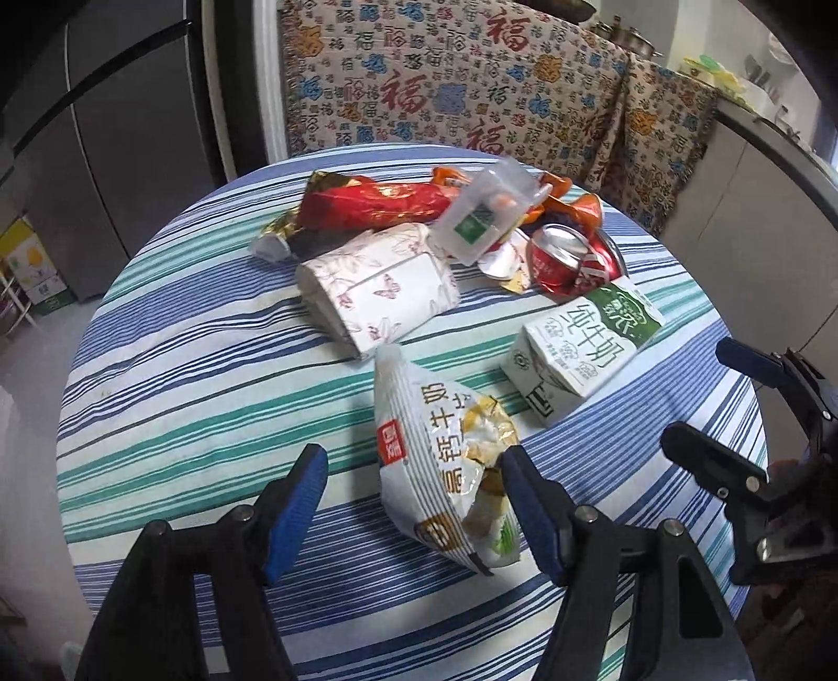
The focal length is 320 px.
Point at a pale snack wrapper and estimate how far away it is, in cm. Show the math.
Position in the image: (443, 436)
Edge pixels: (381, 460), (497, 458)
Size in the image = √((497 − 381)² + (460 − 458)²) = 116 px
Actual size ≈ 4.3 cm
Depth = focal length × actual size ÷ size in the image = 320 × 4.3 ÷ 116 = 11.9 cm
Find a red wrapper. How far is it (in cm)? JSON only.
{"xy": [371, 204], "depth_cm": 18.5}
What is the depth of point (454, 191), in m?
0.218
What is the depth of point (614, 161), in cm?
73.3
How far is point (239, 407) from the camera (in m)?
0.156
